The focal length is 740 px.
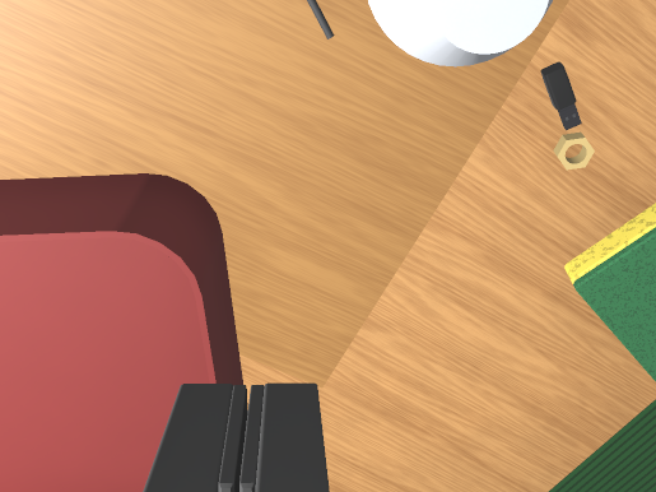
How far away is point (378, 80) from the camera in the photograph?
1.198 feet

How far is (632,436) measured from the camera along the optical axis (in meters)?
1.446

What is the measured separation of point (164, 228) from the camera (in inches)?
13.59

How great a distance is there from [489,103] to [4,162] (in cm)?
25.4

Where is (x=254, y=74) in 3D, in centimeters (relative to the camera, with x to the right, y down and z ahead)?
(-3.6, -8.4, 36.5)

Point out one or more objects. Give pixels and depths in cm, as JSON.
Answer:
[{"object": "bin", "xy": [55, 361], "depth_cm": 44.7}, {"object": "nut", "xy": [577, 159], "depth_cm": 37.8}, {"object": "plug", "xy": [561, 94], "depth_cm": 35.7}]

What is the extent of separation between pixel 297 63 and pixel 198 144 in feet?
0.221

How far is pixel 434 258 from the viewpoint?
412 millimetres

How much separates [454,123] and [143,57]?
0.516 ft

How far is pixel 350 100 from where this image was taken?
37.0cm

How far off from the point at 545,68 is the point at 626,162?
0.226 ft

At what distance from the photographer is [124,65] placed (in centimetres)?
36.4

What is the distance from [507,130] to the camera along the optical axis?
1.236 feet

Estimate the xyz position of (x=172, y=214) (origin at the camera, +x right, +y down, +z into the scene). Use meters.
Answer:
(-0.076, -0.015, 0.359)

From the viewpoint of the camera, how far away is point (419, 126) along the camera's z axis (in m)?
0.376
